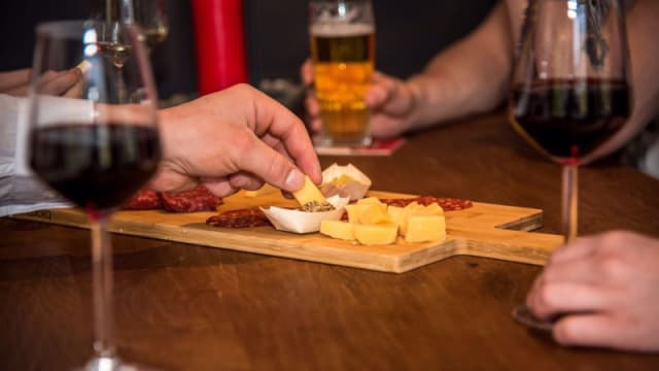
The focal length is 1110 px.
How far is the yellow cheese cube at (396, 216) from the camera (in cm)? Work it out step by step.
Edges: (397, 206), (397, 225)
Actual size ≈ 2.5 cm
Size in the image = 225 − 206 = 19 px
Distance = focal length × actual size ÷ size in the image = 1110 × 2.5 ÷ 19 = 146.1 cm
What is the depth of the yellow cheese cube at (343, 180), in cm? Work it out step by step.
Edges: (330, 183), (351, 177)
Actual size ≈ 3.5 cm
Size in the image = √((351 − 330)² + (183 − 177)²) = 22 px
Distance = focal length × actual size ÷ size in the image = 1110 × 3.5 ÷ 22 = 176.6 cm
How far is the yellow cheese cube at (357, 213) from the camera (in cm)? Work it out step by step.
Edges: (345, 207), (369, 207)
Actual size ≈ 3.2 cm
Size in the image = 369 − 345 = 24 px
Distance = focal length × actual size ÷ size in the image = 1110 × 3.2 ÷ 24 = 148.0 cm
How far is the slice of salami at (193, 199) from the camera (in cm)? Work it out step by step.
Edges: (161, 203), (222, 199)
Actual size ≈ 9.3 cm
Size in the image = √((222 − 161)² + (203 − 199)²) = 61 px
Distance = focal length × actual size ÷ size in the image = 1110 × 9.3 ÷ 61 = 169.2 cm
